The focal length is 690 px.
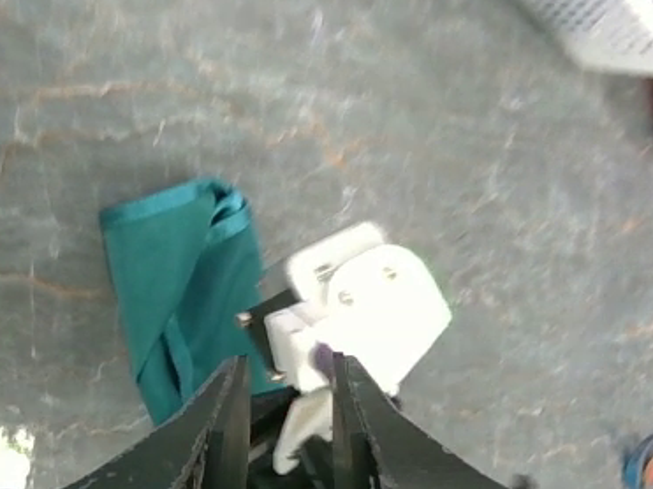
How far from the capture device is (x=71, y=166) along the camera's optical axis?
0.318m

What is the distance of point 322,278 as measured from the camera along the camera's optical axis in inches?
8.13

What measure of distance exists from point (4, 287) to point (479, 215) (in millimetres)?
333

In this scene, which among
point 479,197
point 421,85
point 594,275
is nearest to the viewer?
point 421,85

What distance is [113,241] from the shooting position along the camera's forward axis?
0.322 meters

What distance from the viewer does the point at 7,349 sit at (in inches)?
11.71

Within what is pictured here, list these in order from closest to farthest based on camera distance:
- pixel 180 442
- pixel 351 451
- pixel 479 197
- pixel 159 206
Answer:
pixel 180 442 → pixel 351 451 → pixel 159 206 → pixel 479 197

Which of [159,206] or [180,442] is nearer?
[180,442]

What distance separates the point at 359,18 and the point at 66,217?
22.4 centimetres

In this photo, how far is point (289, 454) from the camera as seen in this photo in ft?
0.762

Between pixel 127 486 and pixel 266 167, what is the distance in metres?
0.319

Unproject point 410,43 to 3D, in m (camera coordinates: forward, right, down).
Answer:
(0.464, 0.055, -0.132)

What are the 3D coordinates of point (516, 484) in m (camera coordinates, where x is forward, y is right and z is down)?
(0.540, 0.150, 0.190)

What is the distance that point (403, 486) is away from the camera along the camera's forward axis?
81 millimetres

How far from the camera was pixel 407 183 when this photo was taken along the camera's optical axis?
462 millimetres

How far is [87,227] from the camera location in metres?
0.322

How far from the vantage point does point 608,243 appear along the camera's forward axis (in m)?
0.629

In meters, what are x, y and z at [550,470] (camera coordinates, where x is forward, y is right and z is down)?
(0.570, 0.186, 0.189)

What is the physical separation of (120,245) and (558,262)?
385 millimetres

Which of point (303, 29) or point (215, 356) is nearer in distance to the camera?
point (215, 356)

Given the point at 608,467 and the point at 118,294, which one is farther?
the point at 608,467

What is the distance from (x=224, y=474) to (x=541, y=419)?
0.507m

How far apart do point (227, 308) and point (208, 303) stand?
0.034ft
